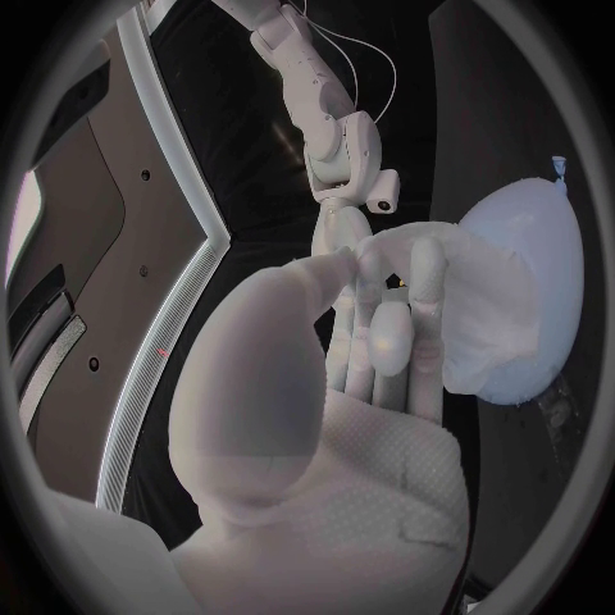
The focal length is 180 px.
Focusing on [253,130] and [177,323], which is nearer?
[253,130]

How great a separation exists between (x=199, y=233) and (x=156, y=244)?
36.4cm

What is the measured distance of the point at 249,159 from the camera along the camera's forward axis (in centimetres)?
102.0

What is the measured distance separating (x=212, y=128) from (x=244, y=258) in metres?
0.85

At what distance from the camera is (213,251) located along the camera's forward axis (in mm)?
1359

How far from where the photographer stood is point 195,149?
3.258 feet

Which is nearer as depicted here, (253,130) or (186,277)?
(253,130)

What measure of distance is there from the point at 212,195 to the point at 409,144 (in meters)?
1.50

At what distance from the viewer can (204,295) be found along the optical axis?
1297 mm

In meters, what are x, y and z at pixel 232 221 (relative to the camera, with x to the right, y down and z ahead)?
(-0.698, -0.644, 1.418)

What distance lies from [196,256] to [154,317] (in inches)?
20.17

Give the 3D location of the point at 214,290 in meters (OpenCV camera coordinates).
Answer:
(-0.762, -0.124, 1.277)

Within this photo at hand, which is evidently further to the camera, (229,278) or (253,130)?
(229,278)

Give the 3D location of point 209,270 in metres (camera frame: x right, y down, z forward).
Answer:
(-0.871, -0.268, 1.360)

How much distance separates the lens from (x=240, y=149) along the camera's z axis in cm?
97.6

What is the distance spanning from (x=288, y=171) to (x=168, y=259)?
39.42 inches

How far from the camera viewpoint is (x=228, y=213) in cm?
137.3

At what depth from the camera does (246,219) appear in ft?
4.51

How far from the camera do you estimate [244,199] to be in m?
1.25

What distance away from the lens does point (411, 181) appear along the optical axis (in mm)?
864

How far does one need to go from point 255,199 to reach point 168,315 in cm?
99.4
